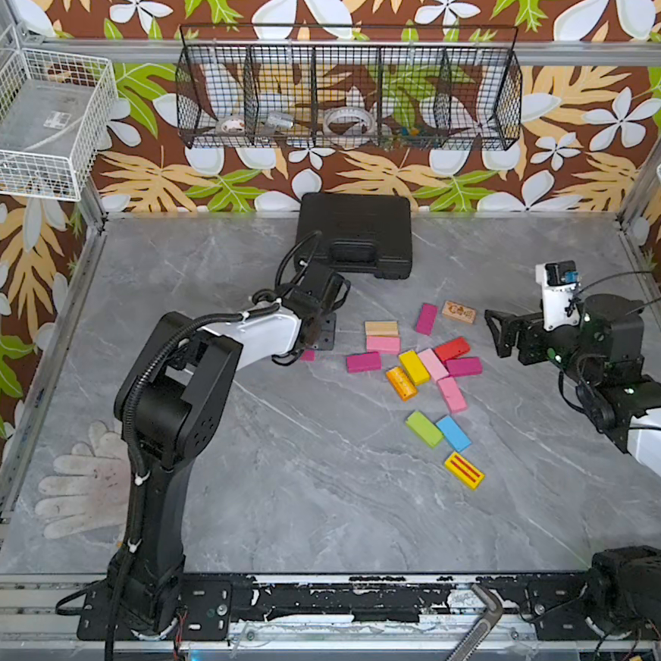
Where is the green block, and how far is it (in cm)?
(418, 423), 92.0 cm
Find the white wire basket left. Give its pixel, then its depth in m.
(28, 121), 0.857 m
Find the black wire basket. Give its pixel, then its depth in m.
(251, 87), 0.988 m
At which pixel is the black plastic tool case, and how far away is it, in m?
(337, 233), 1.139 m
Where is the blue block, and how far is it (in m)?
(456, 436), 0.914 m
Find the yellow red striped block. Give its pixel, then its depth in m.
(468, 473), 0.863 m
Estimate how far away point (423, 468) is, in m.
0.882
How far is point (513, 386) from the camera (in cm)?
97.9
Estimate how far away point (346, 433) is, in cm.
92.2
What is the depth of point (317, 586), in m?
0.785
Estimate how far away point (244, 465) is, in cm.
88.7
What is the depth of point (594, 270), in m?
1.151
